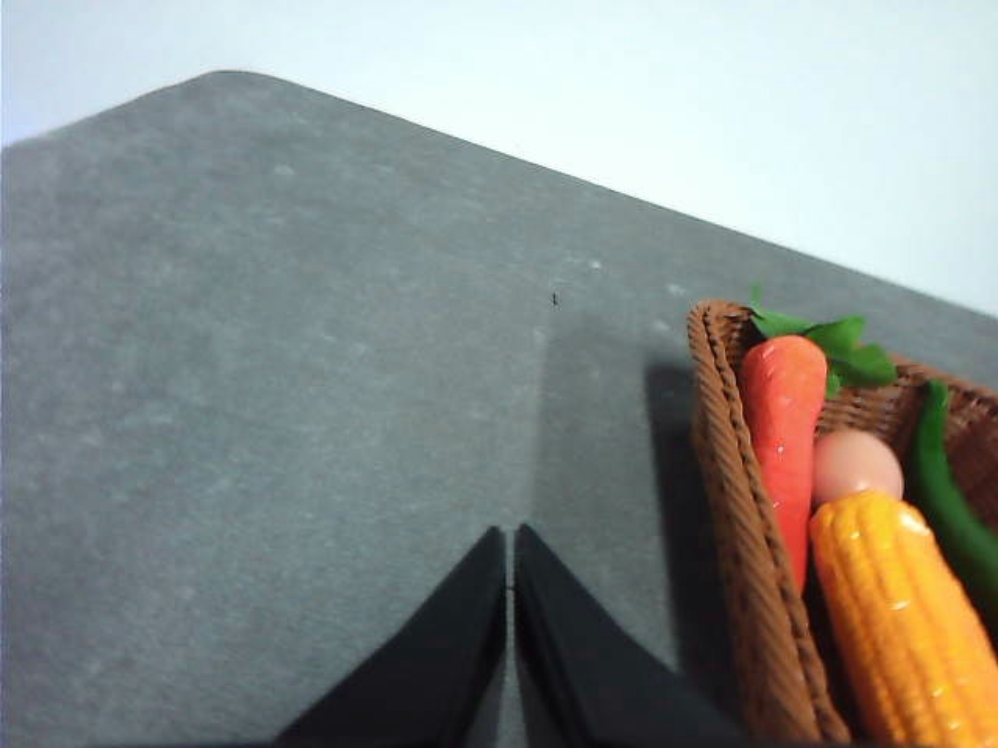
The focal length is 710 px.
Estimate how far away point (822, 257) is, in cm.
75.3
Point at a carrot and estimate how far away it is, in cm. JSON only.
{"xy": [783, 444], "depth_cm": 31.9}
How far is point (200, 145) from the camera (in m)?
0.52
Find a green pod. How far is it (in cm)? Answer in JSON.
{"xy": [955, 499], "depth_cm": 35.1}
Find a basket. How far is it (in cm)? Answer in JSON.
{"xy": [749, 578], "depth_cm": 22.5}
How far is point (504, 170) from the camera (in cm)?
68.5
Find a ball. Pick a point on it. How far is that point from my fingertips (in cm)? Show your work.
Where the fingertips would meet: pixel (516, 544), depth ≈ 12.3 cm
Ball: pixel (856, 465), depth ≈ 32.3 cm
Ahead = object depth − fingertip depth = 32.3 − 12.3 = 20.0 cm
Right of the fingertips ≈ 15.6 cm
Down from the fingertips ≈ 1.1 cm
Distance = √(ahead² + right² + down²) = √(20.0² + 15.6² + 1.1²) = 25.4 cm
